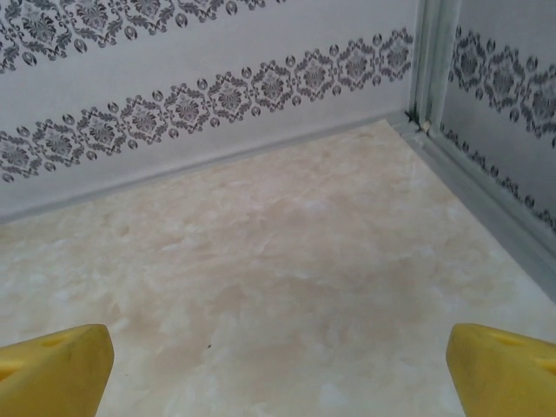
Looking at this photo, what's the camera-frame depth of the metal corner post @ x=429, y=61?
In this image, the depth of the metal corner post @ x=429, y=61 is roughly 46.6 cm.

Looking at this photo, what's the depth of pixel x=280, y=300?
In this image, the depth of pixel x=280, y=300 is roughly 30.8 cm.

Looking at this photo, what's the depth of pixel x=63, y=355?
In this image, the depth of pixel x=63, y=355 is roughly 7.5 cm.

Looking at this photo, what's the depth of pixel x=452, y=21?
In this image, the depth of pixel x=452, y=21 is roughly 42.2 cm.

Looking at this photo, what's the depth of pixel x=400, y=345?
In this image, the depth of pixel x=400, y=345 is roughly 26.1 cm.

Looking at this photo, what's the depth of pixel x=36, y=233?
In this image, the depth of pixel x=36, y=233 is roughly 44.0 cm.

